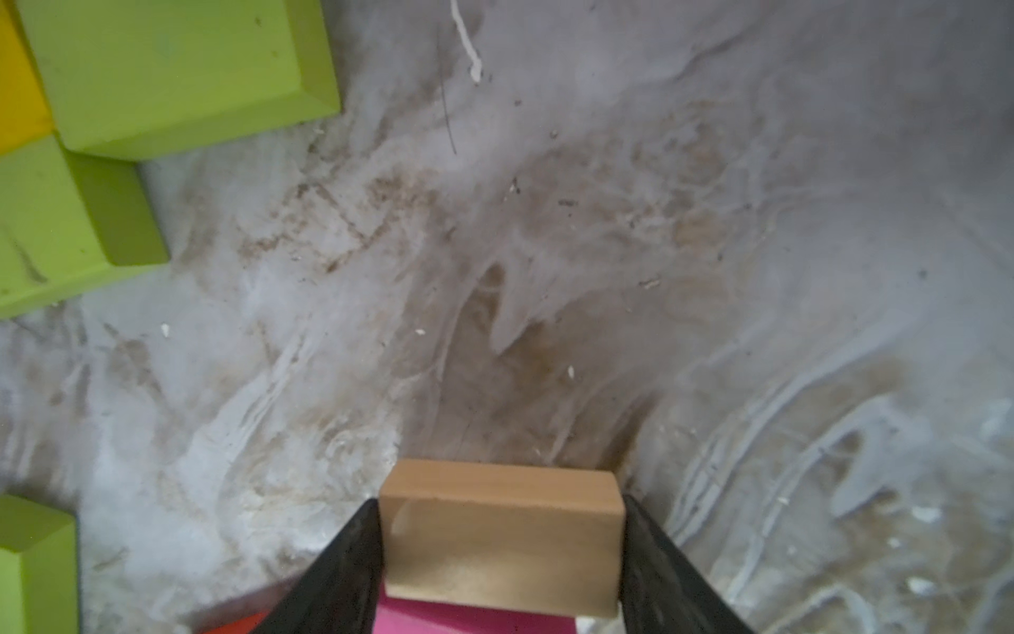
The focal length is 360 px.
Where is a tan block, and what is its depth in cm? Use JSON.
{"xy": [498, 535], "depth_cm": 8.4}
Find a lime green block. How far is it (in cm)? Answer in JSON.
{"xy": [79, 232], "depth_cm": 8.1}
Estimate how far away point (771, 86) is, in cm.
7.4
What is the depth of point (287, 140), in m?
0.087
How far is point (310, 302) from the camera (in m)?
0.095
